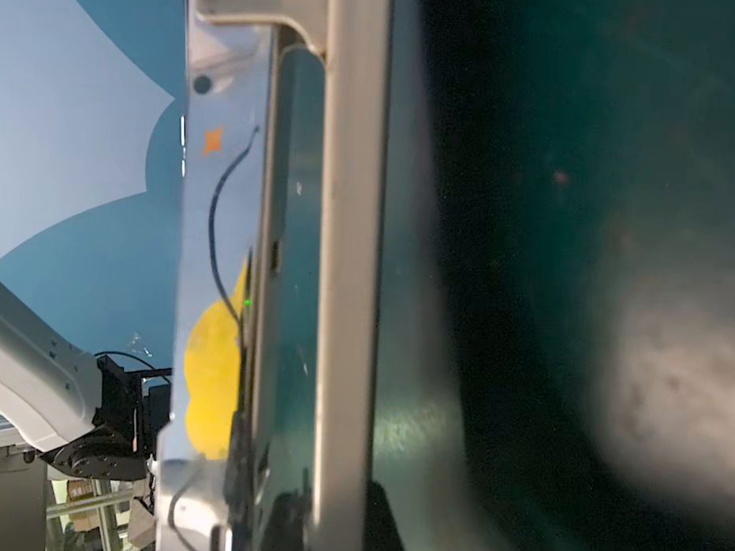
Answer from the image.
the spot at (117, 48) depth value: 60.4 cm
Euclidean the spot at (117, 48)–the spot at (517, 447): 68.0 cm
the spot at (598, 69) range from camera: 6.2 cm
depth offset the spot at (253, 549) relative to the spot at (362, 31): 3.5 cm
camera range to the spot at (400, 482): 12.9 cm
